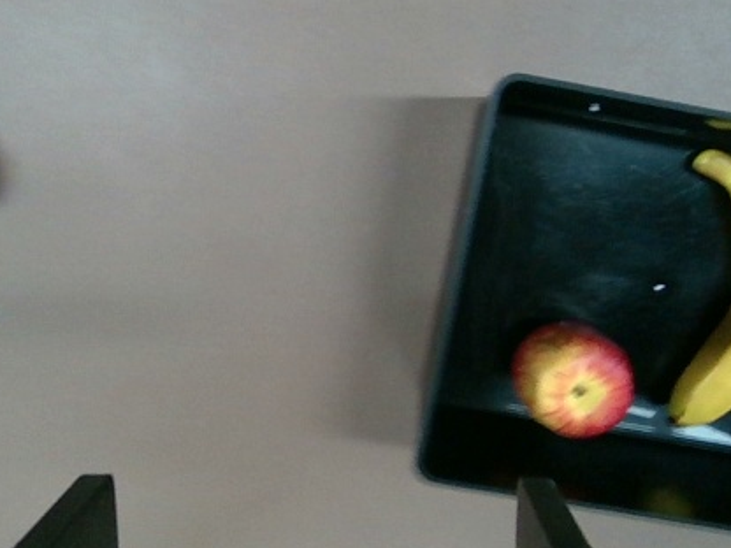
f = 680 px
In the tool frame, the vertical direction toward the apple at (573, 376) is down.
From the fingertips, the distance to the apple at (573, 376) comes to 11.8 inches.
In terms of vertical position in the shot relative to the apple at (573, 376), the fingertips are further down.
